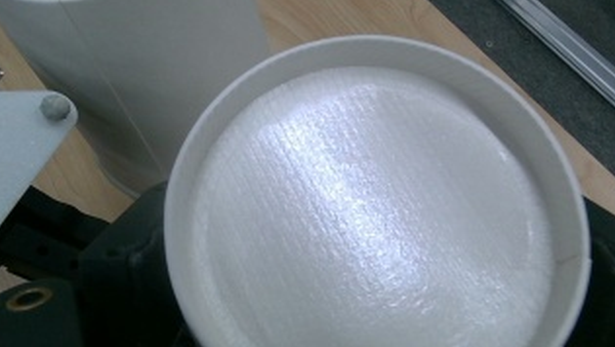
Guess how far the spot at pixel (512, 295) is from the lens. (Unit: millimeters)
Around 69 millimeters
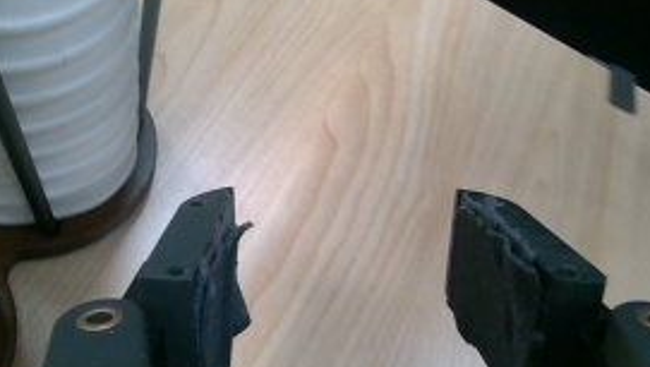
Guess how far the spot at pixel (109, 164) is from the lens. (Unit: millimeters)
Around 198 millimeters
